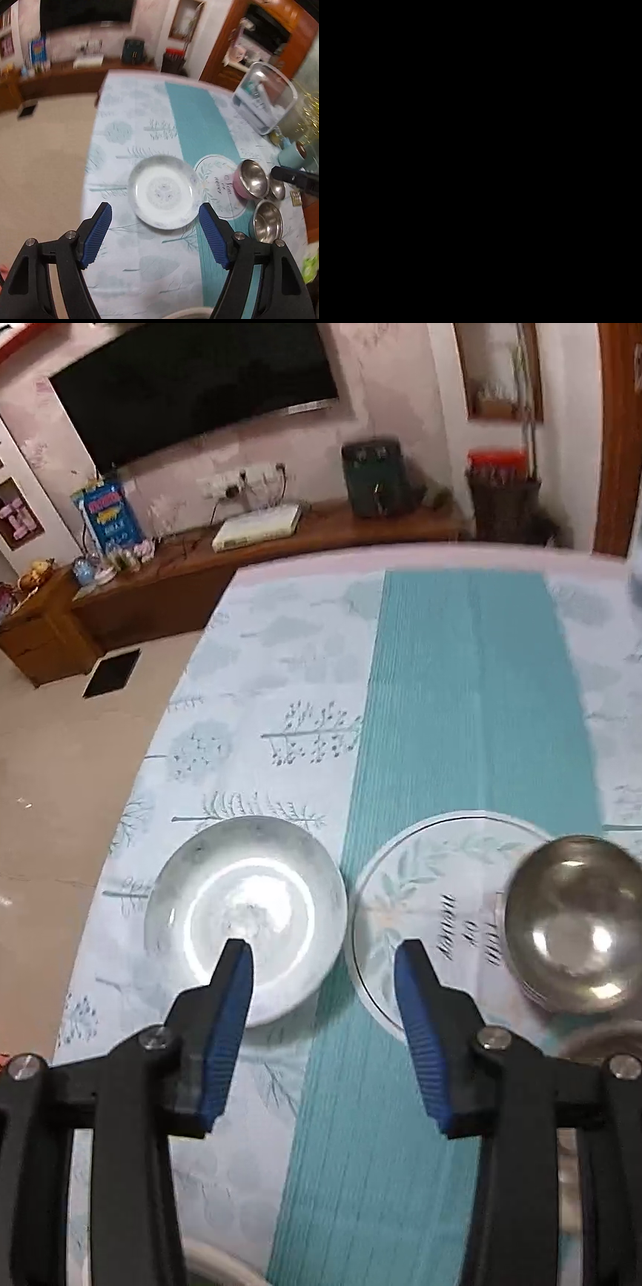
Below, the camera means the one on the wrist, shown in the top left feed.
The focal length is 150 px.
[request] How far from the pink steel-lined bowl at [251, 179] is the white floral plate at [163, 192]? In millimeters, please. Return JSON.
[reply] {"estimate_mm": 273}
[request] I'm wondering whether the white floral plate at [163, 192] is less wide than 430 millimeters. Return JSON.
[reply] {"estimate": true}
